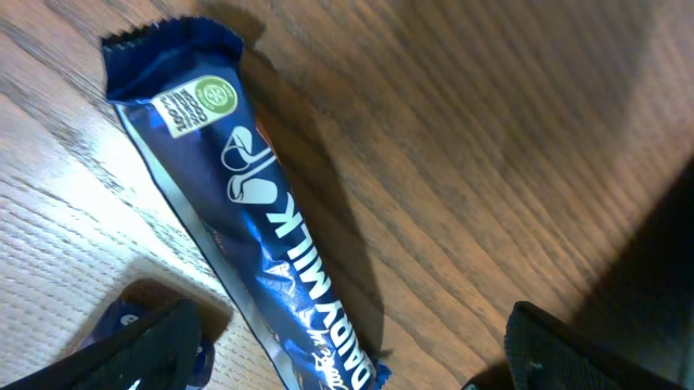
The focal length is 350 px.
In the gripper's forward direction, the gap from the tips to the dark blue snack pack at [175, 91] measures 10 millimeters.
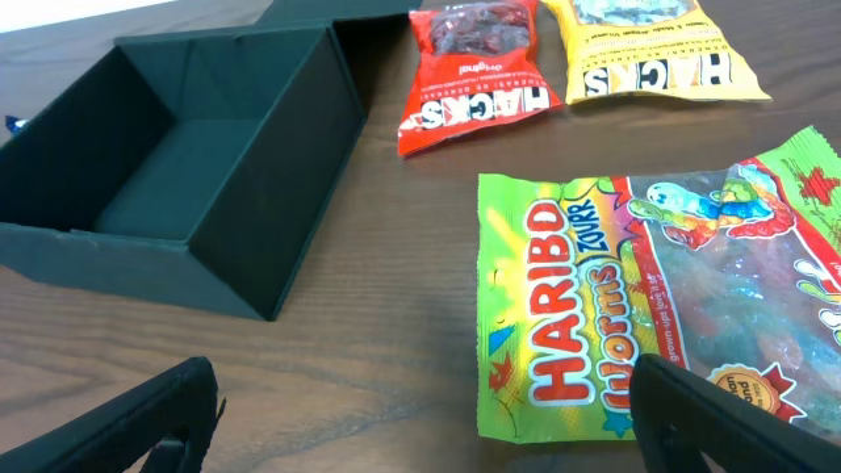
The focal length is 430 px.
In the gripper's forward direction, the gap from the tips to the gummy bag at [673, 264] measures 99 millimeters.
